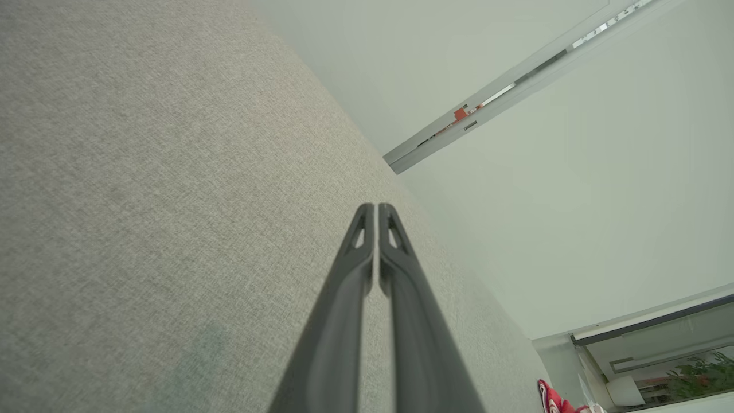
Q: does the camera sit more than 20 in from the surface at x=154, y=33
A: no
Q: How far from the camera would you say the surface at x=442, y=62 is?
A: ~25.5 in
Q: Which object, the surface at x=315, y=50 or the surface at x=245, y=211, has more distance to the camera?
A: the surface at x=315, y=50
Q: what is distance of the surface at x=566, y=43 to the camera
A: ~23.0 in
